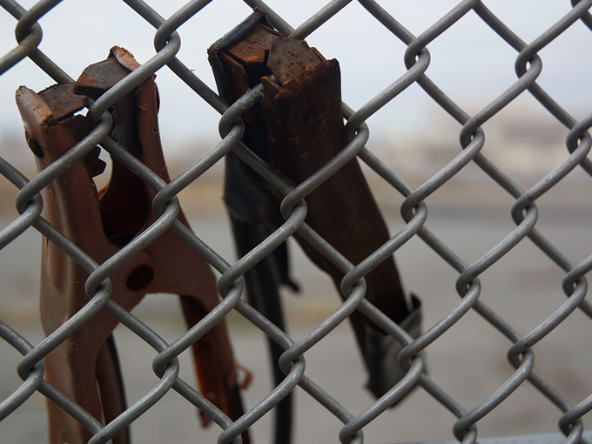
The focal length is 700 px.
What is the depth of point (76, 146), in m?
0.260
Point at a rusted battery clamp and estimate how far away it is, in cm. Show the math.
Location: (297, 156)
Edges: (242, 23), (393, 383)
Span in pixels = sqrt((393 - 242)^2 + (383 - 23)^2) = 390 px
Real span: about 16.5 cm
Depth = focal length * real span / span in pixels = 700 * 16.5 / 390 = 29.6 cm
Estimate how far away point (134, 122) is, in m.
0.281
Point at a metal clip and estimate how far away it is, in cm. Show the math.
Location: (104, 238)
Edges: (86, 71), (128, 437)
Span in pixels = sqrt((128 - 86)^2 + (437 - 71)^2) = 368 px
Real span: about 16.0 cm
Depth = focal length * real span / span in pixels = 700 * 16.0 / 368 = 30.4 cm
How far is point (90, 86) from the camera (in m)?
0.265
